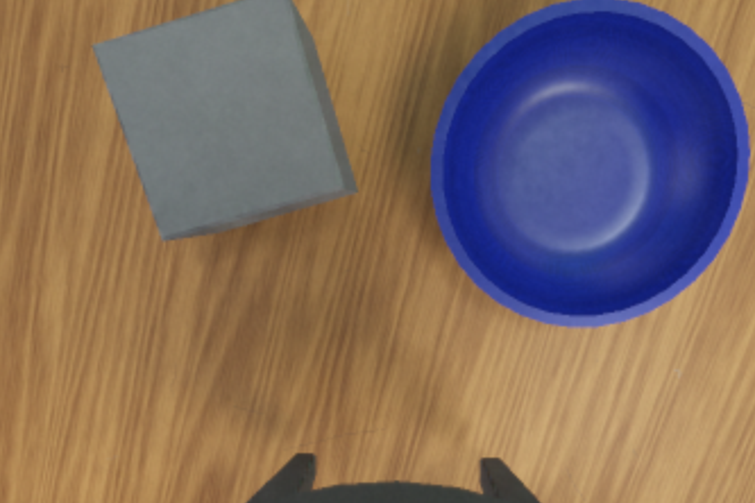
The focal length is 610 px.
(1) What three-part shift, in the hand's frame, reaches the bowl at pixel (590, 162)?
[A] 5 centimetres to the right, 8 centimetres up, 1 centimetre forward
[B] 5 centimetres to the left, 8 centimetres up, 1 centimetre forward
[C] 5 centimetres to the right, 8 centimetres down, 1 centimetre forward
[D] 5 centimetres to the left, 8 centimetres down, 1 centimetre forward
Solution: A
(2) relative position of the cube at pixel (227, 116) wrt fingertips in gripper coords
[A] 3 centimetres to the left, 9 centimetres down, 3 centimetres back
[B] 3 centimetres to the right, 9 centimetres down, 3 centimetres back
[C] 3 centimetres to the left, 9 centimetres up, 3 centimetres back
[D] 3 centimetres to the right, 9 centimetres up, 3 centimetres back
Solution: C
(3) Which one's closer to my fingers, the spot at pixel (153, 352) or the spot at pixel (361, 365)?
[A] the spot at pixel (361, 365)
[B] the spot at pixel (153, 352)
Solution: A
